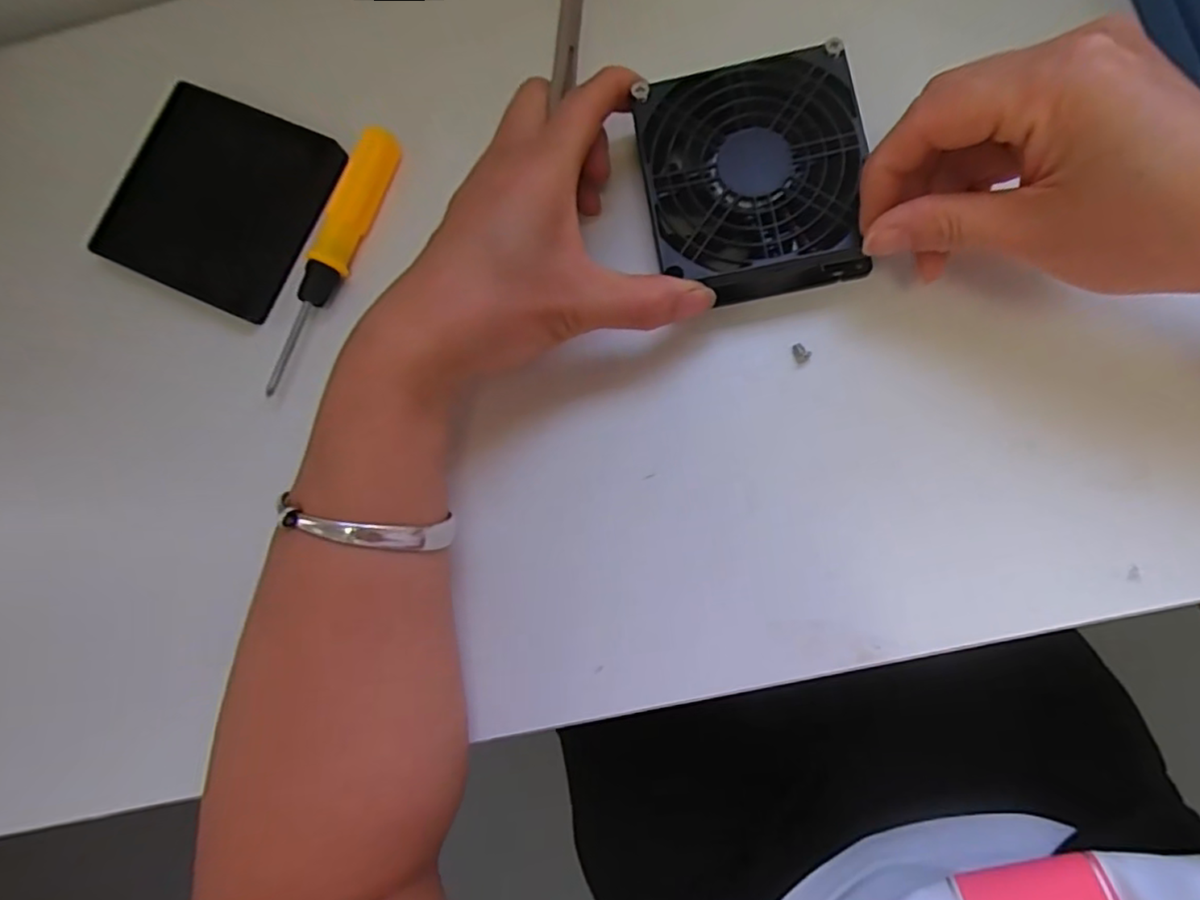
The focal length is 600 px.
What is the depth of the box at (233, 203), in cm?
29.2
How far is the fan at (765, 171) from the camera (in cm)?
25.9
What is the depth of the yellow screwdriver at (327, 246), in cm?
28.0
